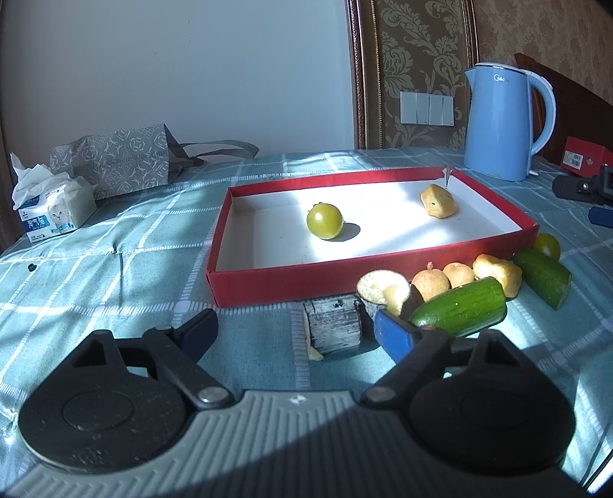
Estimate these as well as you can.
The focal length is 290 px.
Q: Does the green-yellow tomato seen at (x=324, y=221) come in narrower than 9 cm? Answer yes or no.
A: Yes.
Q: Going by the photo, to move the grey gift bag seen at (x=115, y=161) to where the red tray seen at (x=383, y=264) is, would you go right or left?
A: right
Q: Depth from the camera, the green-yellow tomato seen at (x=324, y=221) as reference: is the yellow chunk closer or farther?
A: closer
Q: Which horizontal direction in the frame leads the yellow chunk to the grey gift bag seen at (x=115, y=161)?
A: left
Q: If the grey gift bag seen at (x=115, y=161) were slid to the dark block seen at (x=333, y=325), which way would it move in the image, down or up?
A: down
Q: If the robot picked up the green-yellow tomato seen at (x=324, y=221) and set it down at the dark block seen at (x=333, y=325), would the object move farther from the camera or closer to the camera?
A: closer
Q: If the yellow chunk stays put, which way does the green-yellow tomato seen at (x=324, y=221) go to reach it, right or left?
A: right
